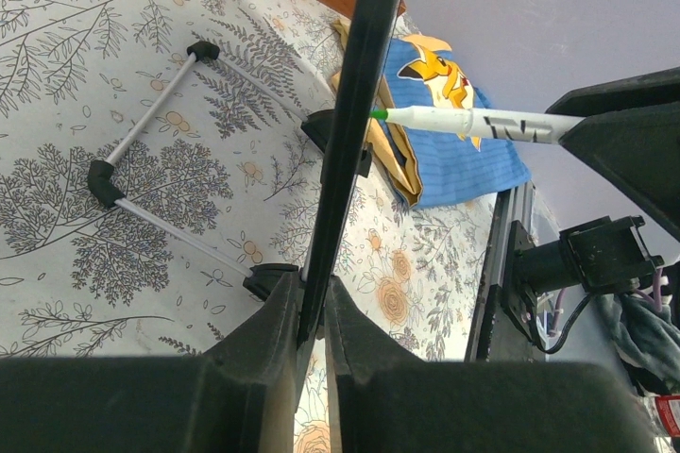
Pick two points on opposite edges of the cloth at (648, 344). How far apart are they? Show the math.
Actual span ~ 9.6 cm
Edges: (629, 359), (674, 326)
Apparent span = sqrt((674 - 629)**2 + (359 - 326)**2) = 56 px
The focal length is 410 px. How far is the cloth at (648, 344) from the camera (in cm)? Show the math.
Depth = focal length * actual span / apparent span = 410 * 9.6 / 56 = 70.3 cm
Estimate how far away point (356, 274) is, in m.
0.328
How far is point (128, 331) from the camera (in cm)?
19.4
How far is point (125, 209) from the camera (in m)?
0.215
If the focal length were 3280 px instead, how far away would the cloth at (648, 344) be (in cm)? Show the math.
Depth = focal length * actual span / apparent span = 3280 * 9.6 / 56 = 562.3 cm
